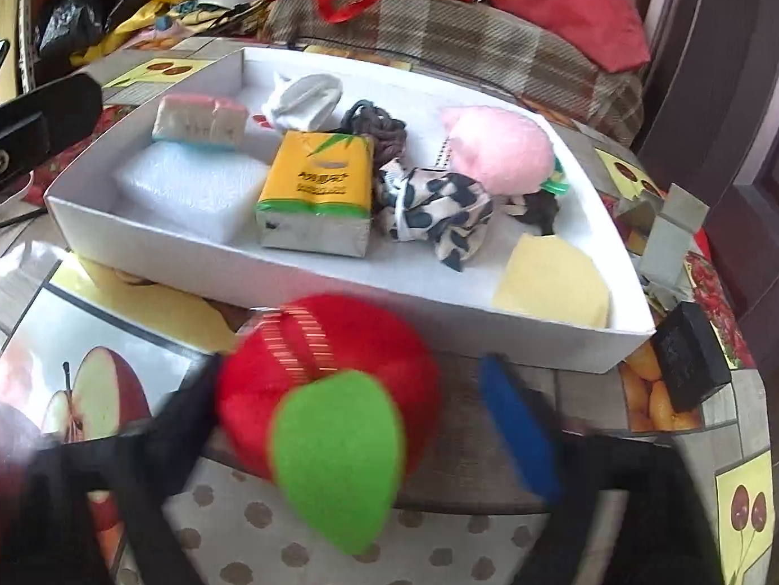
Operator: To bring the pink plush ball to the green leaf, is the motion to the right or to the left in the image?
Robot: Left
Operator: With the green leaf as the reference, is the yellow tissue pack down or up on screen?
Robot: Up
Operator: For moving the white sock to the white box at <249, 268>, state the direction in the image: up or down.
Robot: Down
Operator: To sit in the horizontal centre of the image, should the white box at <249, 268> move right or left?
Robot: Right
Operator: to bring the green leaf to the yellow tissue pack, closer to camera or farther from camera?
Robot: Farther
Operator: Tell me whether the spotted cloth at <433, 212> needs to go down or up in the image to reach the green leaf.
Robot: Down
Operator: Consider the pink plush ball. Is the yellow tissue pack to its right or its left in the image?
Robot: Left
